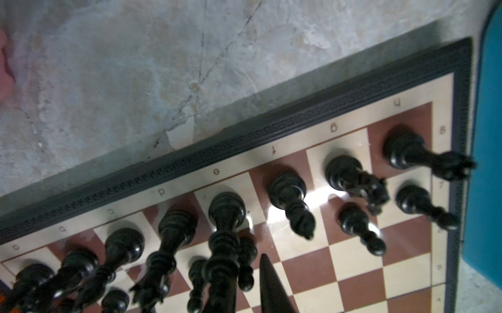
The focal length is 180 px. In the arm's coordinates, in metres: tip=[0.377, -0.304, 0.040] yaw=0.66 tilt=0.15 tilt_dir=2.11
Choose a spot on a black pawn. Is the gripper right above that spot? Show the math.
Black pawn: at (246, 260)
Where the gripper would land: (246, 262)
Offset right in the picture ~ 0.000 m
Offset up in the picture ~ -0.003 m
Picture right, in the arm's axes = (cos(yaw), sin(yaw)) = (cos(0.66), sin(0.66)) = (0.790, 0.613)
Picture up, in the arm's axes = (-sin(yaw), cos(yaw)) = (-0.613, 0.790)
Move = offset right * picture right + offset up * picture up = 0.000 * (0.790, 0.613) + (-0.003) * (-0.613, 0.790) = (0.002, -0.002) m
Goal = tip + move = (0.377, -0.304) + (0.002, -0.002) = (0.379, -0.306) m
Length of the move = sqrt(0.002**2 + (-0.002)**2) = 0.003 m
Lined up (within 0.02 m)? 0.003 < 0.02, so yes
